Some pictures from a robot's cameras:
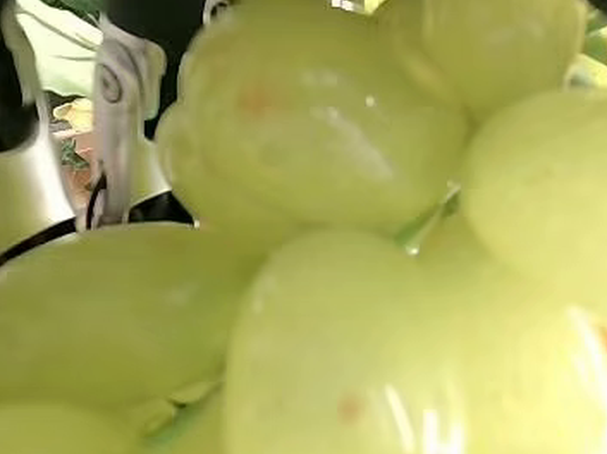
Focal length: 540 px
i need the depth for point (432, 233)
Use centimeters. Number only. 5.9
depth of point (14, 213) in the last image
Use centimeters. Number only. 13.8
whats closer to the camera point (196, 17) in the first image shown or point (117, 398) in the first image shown point (117, 398) in the first image shown
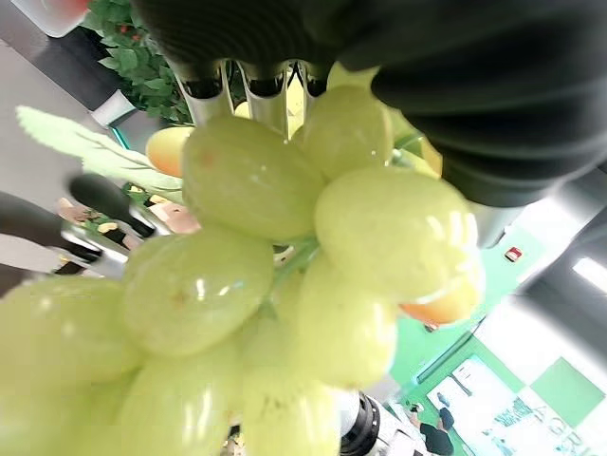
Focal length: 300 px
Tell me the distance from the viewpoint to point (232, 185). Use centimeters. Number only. 6.7
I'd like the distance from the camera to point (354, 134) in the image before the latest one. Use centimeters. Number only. 5.7
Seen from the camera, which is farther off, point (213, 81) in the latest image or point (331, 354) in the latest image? point (213, 81) in the latest image
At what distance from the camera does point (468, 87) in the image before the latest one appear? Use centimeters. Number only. 5.8
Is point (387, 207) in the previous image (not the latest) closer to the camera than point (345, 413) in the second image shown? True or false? true
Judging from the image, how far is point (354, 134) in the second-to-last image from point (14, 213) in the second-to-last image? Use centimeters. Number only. 10.7
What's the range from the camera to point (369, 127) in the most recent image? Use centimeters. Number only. 7.4
